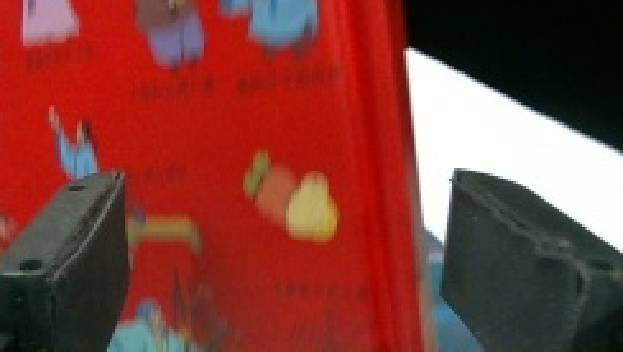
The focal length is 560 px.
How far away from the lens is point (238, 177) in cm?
11.1

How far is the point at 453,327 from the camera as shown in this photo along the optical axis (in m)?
0.244

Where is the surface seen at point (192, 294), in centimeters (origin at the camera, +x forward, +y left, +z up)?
(12.4, 2.7, -2.7)

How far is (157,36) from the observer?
0.110 m

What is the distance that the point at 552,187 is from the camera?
1.209ft

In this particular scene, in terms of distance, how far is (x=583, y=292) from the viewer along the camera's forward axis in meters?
0.071

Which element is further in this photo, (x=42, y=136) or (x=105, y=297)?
(x=42, y=136)

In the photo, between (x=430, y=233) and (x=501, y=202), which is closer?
(x=501, y=202)

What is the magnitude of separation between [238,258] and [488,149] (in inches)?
12.16

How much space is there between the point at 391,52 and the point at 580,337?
0.052 metres

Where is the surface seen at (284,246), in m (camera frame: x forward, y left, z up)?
(0.112, 0.006, -0.014)

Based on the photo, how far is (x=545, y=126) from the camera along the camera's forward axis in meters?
0.418

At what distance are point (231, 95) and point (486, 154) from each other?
310 mm

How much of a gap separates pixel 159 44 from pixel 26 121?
4.7cm

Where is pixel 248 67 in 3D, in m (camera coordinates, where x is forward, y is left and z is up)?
(0.104, 0.012, 0.021)

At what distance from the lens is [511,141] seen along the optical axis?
0.401 m

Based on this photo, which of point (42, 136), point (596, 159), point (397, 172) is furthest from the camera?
point (596, 159)

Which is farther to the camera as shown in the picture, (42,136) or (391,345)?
(42,136)

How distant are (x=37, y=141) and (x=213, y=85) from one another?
0.055 meters

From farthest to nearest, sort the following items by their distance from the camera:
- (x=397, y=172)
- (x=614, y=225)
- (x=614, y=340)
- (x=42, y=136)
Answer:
(x=614, y=225)
(x=42, y=136)
(x=397, y=172)
(x=614, y=340)

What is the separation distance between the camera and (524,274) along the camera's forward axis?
0.266 ft

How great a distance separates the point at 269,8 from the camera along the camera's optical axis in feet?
0.326

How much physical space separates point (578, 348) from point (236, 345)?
7.3cm
